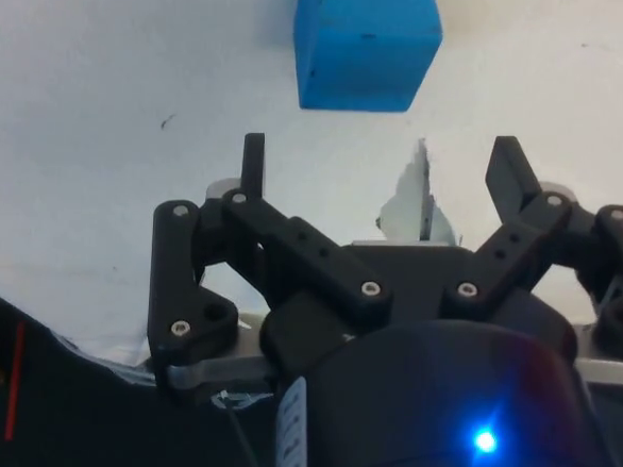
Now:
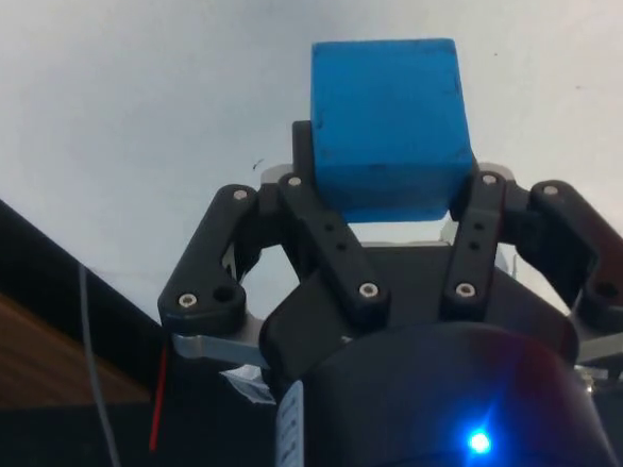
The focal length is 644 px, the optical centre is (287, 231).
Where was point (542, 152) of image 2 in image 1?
[518, 121]
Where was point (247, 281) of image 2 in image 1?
[137, 260]
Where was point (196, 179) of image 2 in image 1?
[78, 137]
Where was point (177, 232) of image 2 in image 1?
[47, 203]
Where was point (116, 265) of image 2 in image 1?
out of view
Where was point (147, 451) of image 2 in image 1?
[1, 441]
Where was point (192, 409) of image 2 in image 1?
[57, 390]
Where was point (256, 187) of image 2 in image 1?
[162, 151]
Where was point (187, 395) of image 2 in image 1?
[50, 375]
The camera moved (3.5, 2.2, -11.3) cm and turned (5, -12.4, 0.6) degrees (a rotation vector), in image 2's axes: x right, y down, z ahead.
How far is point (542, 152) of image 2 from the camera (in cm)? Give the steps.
In image 1: (518, 121)
Lens distortion: small
With the camera's turn undone = (518, 121) rotated by (-5, 12.4, -0.6) degrees = (686, 166)
Parallax in x = 686 - 542 = 144 px
Pixels from centre = 686 - 287 = 399 px
Depth = (focal length · move right - pixels from centre · move ahead) / parallax = (644 · 3.5 - 399 · (-11.3)) / 144 = (2254 - (-4508.7)) / 144 = 6762.7 / 144 = 47.0 cm
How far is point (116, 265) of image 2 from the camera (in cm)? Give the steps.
In image 1: out of view, so can't triangulate
Estimated depth ≈ 64.2 cm
